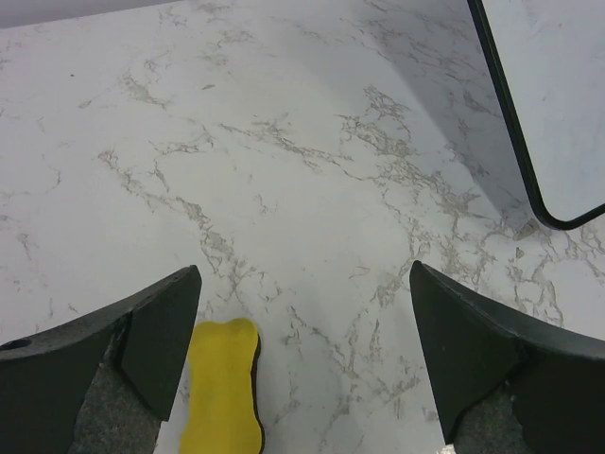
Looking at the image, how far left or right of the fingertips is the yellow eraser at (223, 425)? left 1.5 in
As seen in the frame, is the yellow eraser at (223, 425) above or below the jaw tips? below
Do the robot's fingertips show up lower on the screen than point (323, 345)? no
